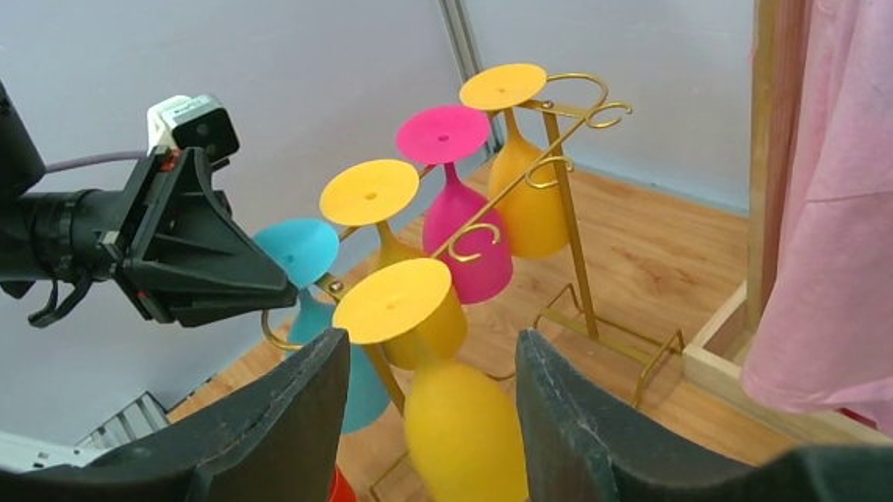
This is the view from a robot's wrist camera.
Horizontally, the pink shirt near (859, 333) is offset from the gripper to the right.
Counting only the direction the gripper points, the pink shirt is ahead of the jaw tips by thirteen centimetres.
